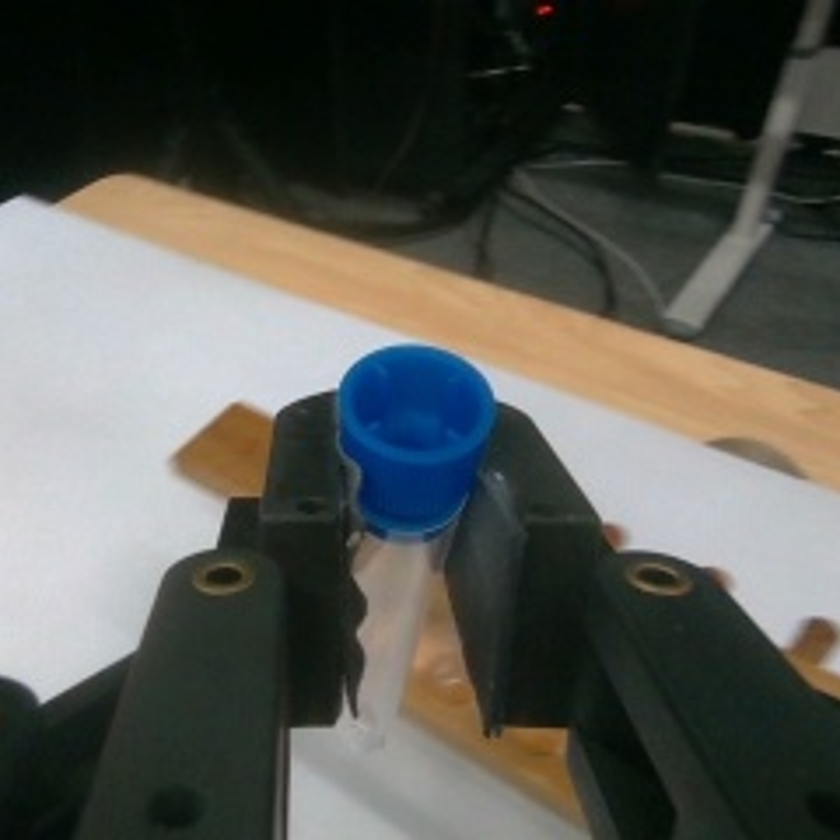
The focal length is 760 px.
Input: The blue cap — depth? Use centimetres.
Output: 7.9 centimeters
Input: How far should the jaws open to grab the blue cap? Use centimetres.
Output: 1.4 centimeters
